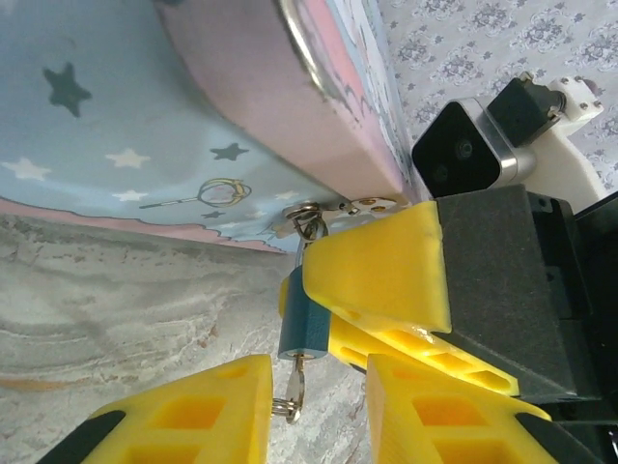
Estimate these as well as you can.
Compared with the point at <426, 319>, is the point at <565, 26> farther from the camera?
Yes

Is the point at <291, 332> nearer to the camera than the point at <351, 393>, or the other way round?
The point at <291, 332>

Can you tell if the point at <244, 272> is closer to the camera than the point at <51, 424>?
No

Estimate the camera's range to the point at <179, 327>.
13.5 centimetres

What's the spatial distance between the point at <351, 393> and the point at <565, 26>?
58.4 centimetres

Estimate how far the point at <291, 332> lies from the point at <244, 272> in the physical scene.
7.6 centimetres

